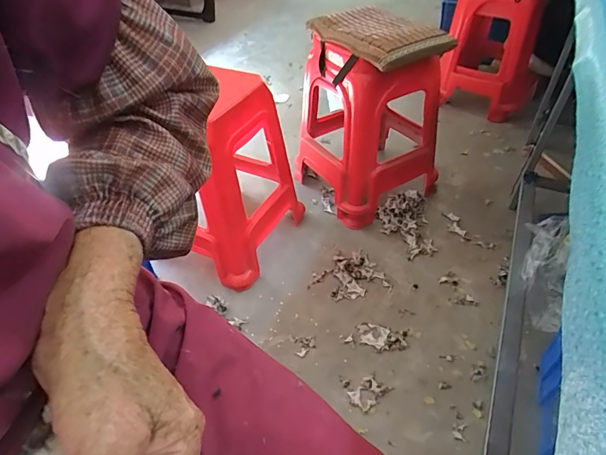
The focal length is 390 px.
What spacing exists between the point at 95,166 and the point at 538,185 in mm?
1352

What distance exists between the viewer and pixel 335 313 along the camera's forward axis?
1.07m

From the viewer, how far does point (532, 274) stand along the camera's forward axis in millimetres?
965

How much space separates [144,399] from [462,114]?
194.6cm

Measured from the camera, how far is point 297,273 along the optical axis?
117.0 cm

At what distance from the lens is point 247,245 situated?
1.07 m

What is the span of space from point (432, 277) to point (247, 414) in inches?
37.96

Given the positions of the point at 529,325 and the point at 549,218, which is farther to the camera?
the point at 549,218

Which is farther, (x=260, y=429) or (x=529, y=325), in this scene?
(x=529, y=325)

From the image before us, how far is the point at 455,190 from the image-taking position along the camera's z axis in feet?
4.71

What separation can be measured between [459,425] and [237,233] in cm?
68.7

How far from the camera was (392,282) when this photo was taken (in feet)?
3.71

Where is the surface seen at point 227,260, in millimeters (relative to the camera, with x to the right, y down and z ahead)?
(-206, 92, 1078)

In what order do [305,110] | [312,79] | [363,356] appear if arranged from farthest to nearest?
1. [305,110]
2. [312,79]
3. [363,356]

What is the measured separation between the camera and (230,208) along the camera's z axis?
104.1 cm

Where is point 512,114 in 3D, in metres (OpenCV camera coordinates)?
(0.912, -0.492, 1.722)

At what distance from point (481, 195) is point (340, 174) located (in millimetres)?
520

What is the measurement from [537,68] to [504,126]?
268 millimetres

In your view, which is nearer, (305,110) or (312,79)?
(312,79)

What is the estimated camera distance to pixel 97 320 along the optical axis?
18.3 centimetres

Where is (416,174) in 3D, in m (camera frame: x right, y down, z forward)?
(0.364, -0.171, 1.263)

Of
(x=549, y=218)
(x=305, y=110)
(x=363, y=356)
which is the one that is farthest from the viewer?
(x=305, y=110)

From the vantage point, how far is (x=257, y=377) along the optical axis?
0.992 feet
